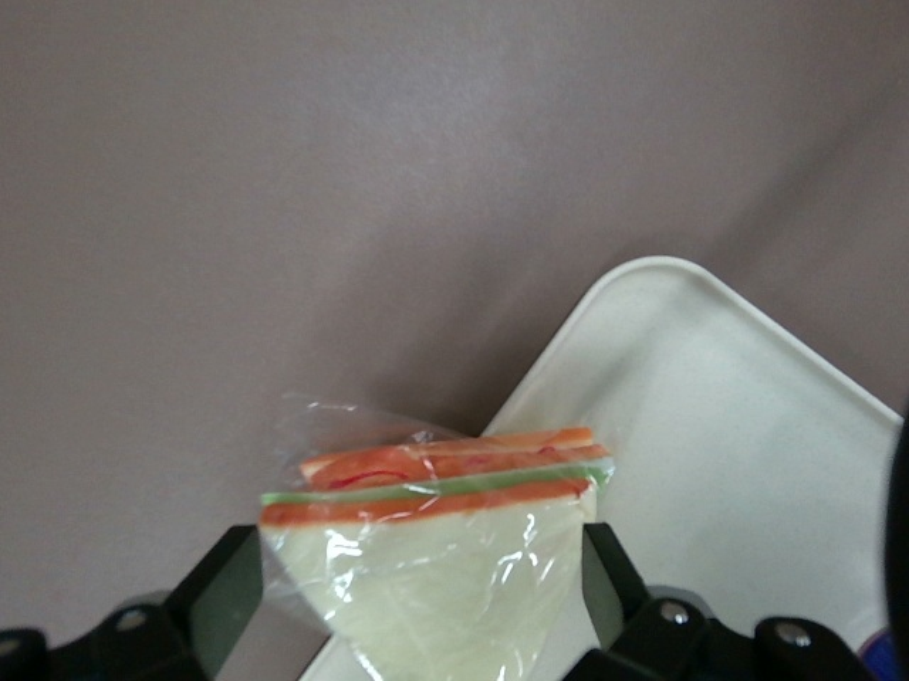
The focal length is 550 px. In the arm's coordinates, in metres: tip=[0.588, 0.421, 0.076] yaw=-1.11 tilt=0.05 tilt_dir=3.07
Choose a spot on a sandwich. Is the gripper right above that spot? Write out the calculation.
Sandwich: pixel (442, 582)
Going straight down, the gripper lands at: (430, 508)
Offset right in the picture ≈ 0.003 m
Offset up in the picture ≈ -0.026 m
Picture right, in the arm's axes = (cos(yaw), sin(yaw)) = (cos(-1.11), sin(-1.11)) = (0.445, -0.896)
Picture up, in the arm's axes = (-sin(yaw), cos(yaw)) = (0.896, 0.445)
Move = offset right × picture right + offset up × picture up = 0.003 × (0.445, -0.896) + (-0.026) × (0.896, 0.445) = (-0.022, -0.014) m
Target = tip + move = (0.588, 0.421) + (-0.022, -0.014) = (0.566, 0.407) m
Length of the move = √((-0.022)² + (-0.014)²) = 0.026 m
Lined up (within 0.02 m)? 0.026 ≥ 0.02, so no
